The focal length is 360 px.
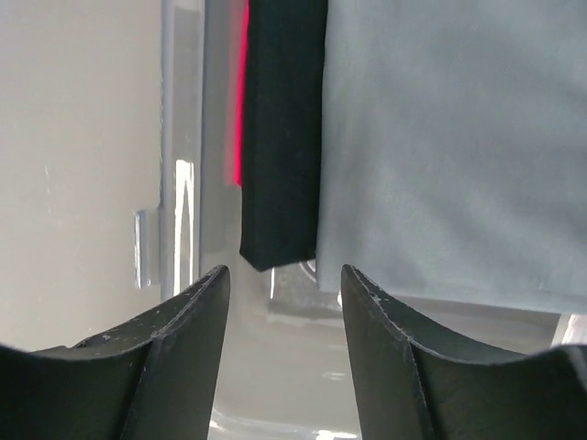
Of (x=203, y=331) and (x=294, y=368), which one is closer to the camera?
(x=203, y=331)

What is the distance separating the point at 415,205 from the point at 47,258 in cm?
25.4

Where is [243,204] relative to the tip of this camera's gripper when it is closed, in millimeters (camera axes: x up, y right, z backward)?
(30, -22, -36)

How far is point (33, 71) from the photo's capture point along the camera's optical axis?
0.226 m

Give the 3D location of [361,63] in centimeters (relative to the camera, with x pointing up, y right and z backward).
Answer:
(7.8, 3.3, -17.5)

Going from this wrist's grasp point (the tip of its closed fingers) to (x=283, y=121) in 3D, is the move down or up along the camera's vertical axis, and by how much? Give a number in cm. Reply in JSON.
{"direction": "up", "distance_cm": 6.9}

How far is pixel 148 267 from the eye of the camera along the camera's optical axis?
0.254 meters

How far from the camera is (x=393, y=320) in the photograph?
0.088 metres

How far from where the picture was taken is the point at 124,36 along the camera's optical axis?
22.0cm

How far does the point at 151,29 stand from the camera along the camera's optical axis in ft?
0.716

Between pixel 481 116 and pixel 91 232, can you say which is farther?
pixel 91 232

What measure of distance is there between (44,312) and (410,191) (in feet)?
0.896

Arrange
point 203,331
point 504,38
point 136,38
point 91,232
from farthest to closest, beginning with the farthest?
point 91,232 > point 136,38 > point 504,38 > point 203,331

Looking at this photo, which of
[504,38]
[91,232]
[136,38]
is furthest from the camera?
[91,232]

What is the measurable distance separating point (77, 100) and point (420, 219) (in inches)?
8.93

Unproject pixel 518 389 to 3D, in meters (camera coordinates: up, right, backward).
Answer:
(-0.019, 0.026, -0.041)

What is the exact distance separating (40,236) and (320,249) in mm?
201

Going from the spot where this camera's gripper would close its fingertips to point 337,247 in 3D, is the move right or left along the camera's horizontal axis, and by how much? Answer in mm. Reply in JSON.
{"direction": "right", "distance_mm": 28}

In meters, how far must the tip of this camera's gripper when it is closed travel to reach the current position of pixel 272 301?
0.114

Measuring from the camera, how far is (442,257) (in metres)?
0.210

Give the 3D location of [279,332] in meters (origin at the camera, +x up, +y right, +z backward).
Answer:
(-0.080, -0.010, -0.262)

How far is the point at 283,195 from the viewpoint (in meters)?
0.184

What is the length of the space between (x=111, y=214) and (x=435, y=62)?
0.727 ft

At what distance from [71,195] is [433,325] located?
0.248 metres

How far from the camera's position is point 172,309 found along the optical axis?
0.312ft

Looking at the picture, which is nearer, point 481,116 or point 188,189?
point 481,116

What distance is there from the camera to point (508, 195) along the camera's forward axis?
0.206 m
